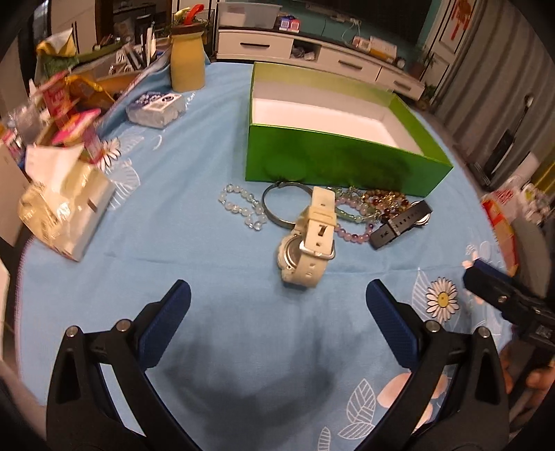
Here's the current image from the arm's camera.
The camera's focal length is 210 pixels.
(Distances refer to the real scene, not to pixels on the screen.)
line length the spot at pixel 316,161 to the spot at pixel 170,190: 0.155 m
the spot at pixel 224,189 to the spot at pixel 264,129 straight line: 0.077 m
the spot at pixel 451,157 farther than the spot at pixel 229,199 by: 0.188 m
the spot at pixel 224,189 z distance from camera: 0.215 m
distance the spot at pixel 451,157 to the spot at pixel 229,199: 0.551 m
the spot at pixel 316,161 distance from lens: 0.209 m
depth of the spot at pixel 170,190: 0.203 m
